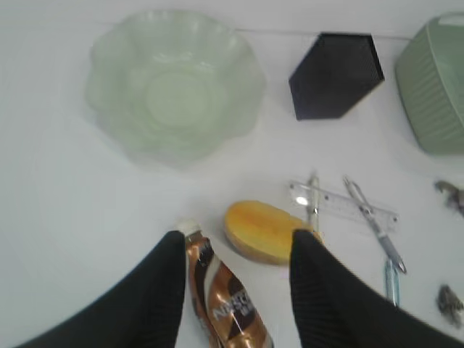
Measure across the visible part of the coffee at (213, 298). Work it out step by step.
Physical span: about 5.4 cm
Edge pixels: (193, 308), (242, 284)
Apparent span = sqrt((242 - 193)^2 + (308 - 284)^2) = 55 px
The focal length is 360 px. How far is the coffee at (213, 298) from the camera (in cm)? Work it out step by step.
Depth = focal length * physical span / apparent span = 360 * 5.4 / 55 = 35.3 cm
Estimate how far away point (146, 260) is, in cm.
9.6
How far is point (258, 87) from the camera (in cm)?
45.8
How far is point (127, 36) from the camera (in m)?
0.443
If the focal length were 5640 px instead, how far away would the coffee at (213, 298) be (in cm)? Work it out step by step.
Depth = focal length * physical span / apparent span = 5640 * 5.4 / 55 = 553.7 cm
